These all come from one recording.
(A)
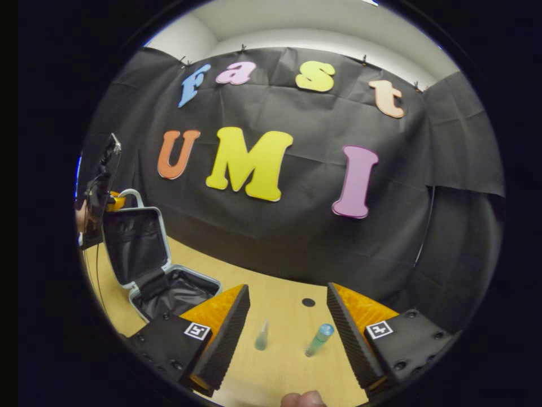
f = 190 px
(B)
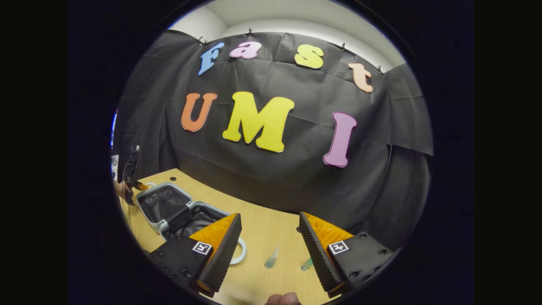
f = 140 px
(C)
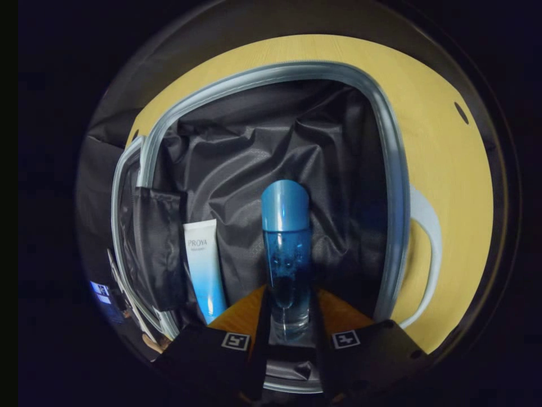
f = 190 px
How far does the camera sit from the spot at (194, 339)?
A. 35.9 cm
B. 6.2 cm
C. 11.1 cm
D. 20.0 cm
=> B.
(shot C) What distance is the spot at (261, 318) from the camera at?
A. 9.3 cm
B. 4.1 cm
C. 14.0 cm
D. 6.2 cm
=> A.
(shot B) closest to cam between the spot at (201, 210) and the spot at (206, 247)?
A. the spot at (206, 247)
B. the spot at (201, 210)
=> A.
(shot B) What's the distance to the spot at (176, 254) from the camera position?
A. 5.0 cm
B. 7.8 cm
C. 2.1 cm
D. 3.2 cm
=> A.
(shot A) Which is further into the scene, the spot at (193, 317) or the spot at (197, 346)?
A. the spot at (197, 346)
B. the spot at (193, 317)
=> B.
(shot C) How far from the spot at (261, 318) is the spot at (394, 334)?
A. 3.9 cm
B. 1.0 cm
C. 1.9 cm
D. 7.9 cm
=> D.
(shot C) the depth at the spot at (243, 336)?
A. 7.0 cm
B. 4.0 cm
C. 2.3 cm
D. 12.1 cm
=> A.
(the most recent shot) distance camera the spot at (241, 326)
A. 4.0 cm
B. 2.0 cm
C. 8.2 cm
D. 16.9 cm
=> C.
